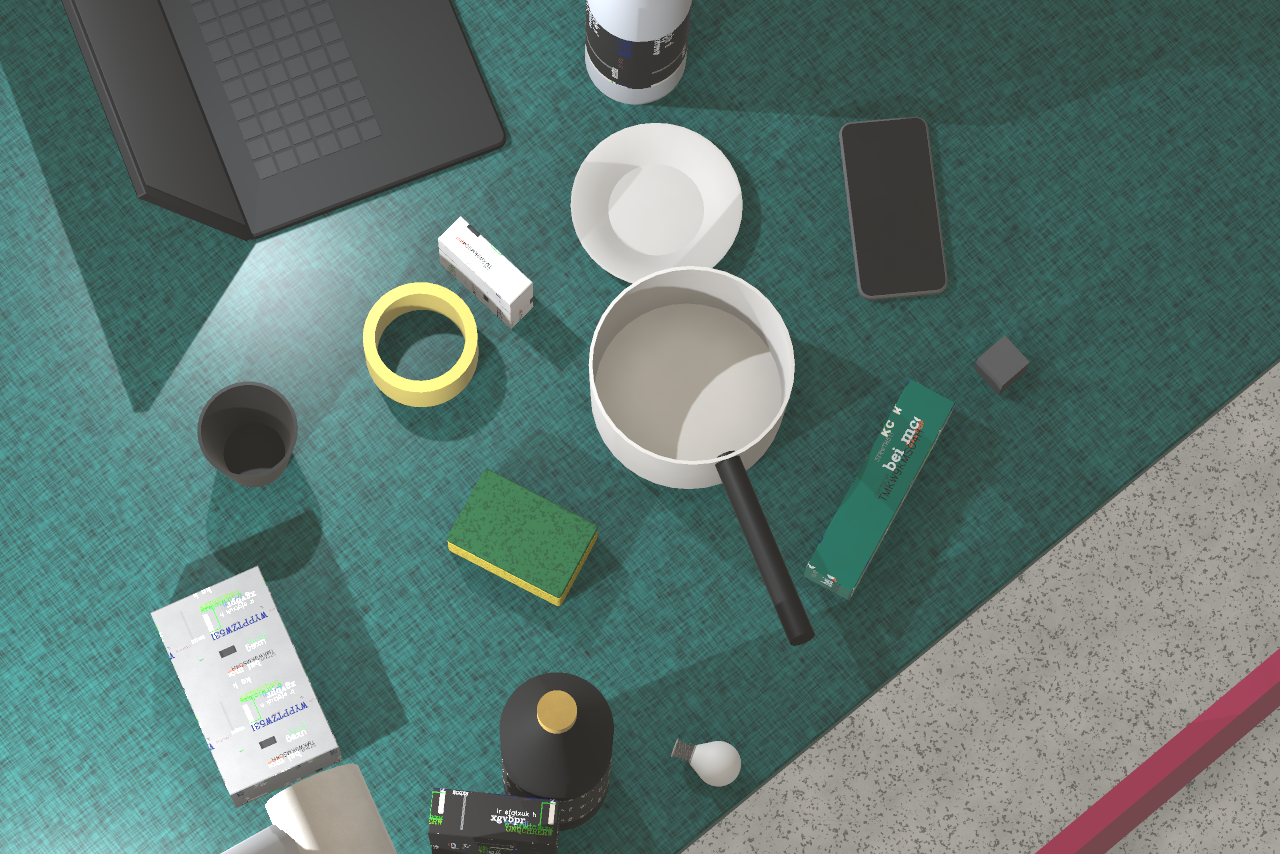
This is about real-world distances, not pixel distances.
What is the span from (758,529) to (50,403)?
24.23 inches

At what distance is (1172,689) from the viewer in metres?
3.848

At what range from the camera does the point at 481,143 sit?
10.796 ft

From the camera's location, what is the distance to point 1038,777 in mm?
3823

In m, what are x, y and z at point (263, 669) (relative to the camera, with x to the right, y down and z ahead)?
(-0.306, 0.197, 3.115)

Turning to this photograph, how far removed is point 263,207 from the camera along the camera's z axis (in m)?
3.272

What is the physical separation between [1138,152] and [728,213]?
14.24 inches

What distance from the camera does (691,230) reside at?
328.3 centimetres

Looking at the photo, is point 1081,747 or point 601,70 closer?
point 601,70

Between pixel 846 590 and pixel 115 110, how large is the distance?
28.21 inches

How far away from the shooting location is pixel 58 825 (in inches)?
123.85

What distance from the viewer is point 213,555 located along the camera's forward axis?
320.6 cm

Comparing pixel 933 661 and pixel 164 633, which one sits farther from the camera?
pixel 933 661

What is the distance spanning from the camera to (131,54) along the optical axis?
317.9cm

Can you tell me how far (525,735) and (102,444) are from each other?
53.5 cm

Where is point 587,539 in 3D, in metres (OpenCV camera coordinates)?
(-0.044, 0.093, 3.177)
